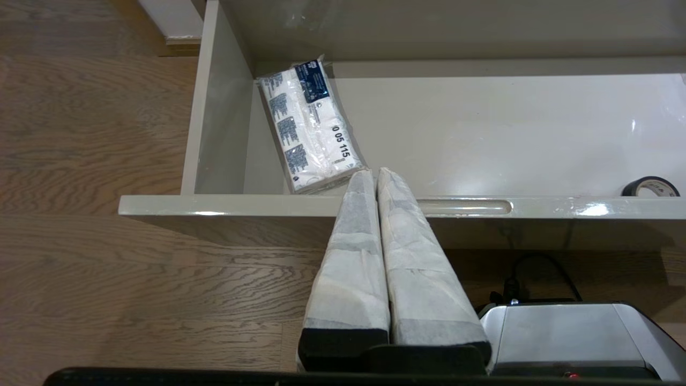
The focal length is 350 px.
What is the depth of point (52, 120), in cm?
104.6
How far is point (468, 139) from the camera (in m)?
0.53
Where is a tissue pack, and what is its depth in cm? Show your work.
Pixel: (311, 126)
Edge pixels: (290, 68), (331, 187)
Size in the image = √((331 - 290)² + (187 - 68)²) = 126 px
Physical size ≈ 19.5 cm
Depth = focal length · physical size / size in the image = 350 · 19.5 / 126 = 54.2 cm
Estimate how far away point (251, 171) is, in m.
0.53
